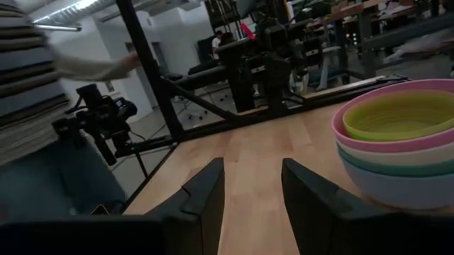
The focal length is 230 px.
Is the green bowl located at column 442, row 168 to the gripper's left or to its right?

right

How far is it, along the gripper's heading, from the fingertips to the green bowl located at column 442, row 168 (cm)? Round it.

roughly 11 centimetres

